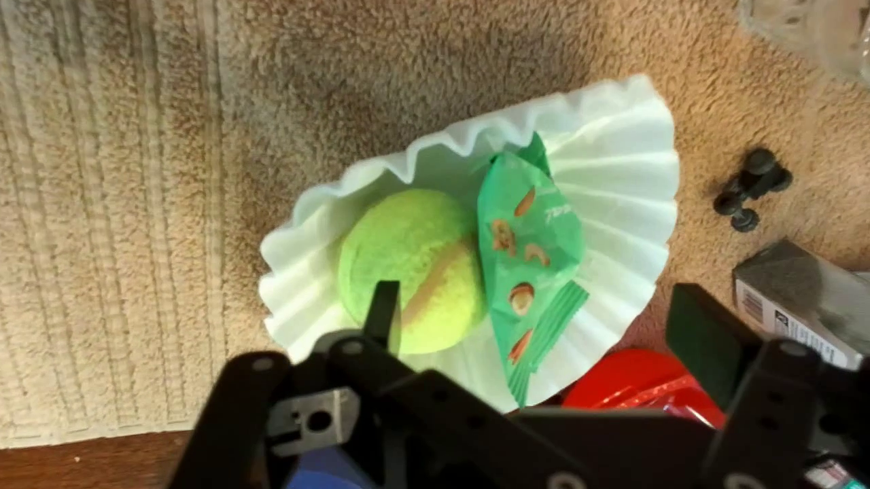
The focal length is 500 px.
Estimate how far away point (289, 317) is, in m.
0.184
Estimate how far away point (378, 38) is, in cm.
17.6
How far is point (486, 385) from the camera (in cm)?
23.0
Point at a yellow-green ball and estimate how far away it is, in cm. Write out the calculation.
Pixel: (414, 245)
Endpoints: (397, 193), (419, 353)
Apparent size = sqrt((419 - 397)**2 + (353 - 193)**2) = 162 px
True size ~ 5.9 cm
Distance = focal length * true size / apparent size = 500 * 5.9 / 162 = 18.2 cm
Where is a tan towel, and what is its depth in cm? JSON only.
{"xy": [703, 109], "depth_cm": 23.5}
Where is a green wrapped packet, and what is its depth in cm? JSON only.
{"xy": [523, 238], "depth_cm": 17.4}
